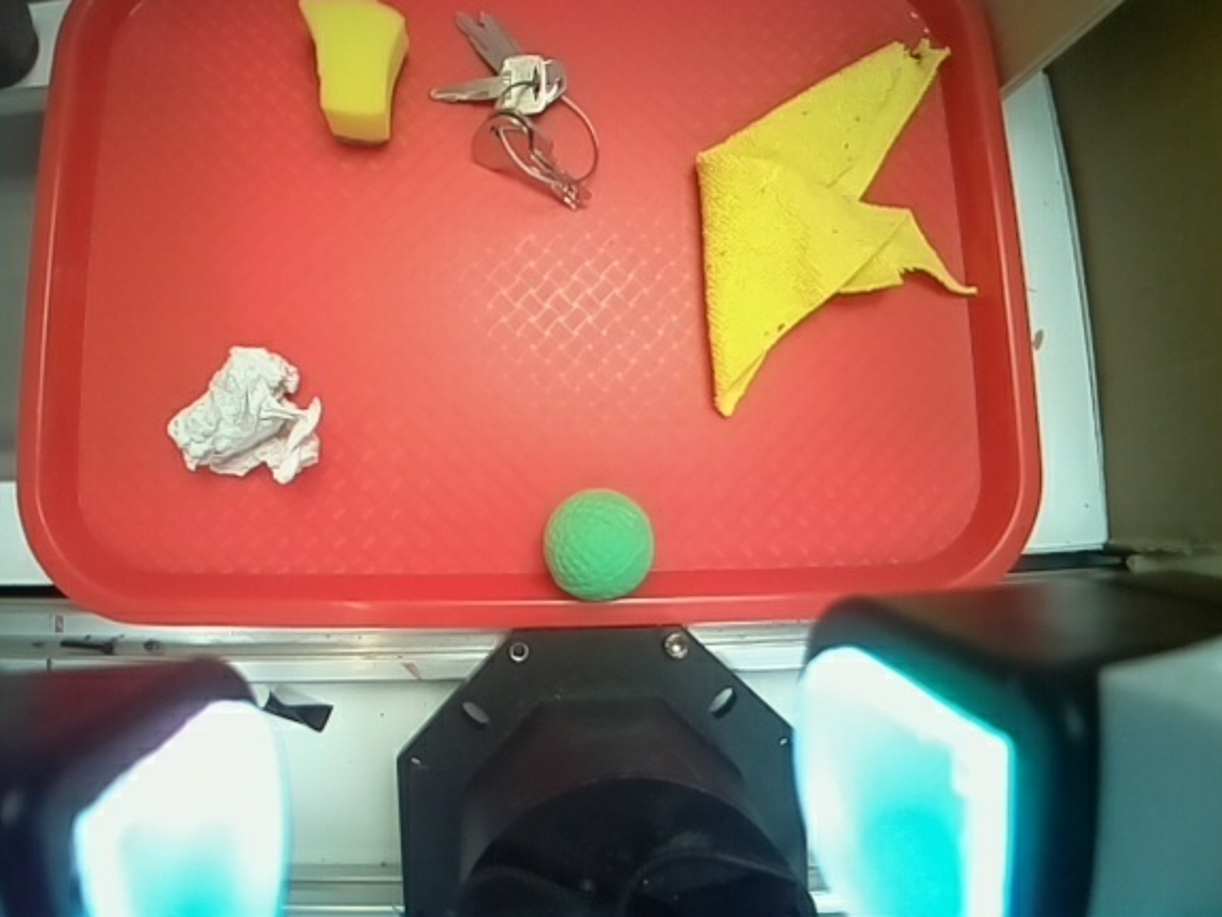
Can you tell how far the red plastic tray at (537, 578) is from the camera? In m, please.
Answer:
approx. 0.307 m
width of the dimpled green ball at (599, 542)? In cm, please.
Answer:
approx. 4.5 cm
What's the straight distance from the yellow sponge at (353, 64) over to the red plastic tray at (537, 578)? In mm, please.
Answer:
approx. 245 mm
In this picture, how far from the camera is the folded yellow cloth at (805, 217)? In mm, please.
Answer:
approx. 321 mm
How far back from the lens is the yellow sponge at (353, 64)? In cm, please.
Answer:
approx. 31.1 cm
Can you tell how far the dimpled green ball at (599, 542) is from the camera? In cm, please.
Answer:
approx. 28.3 cm
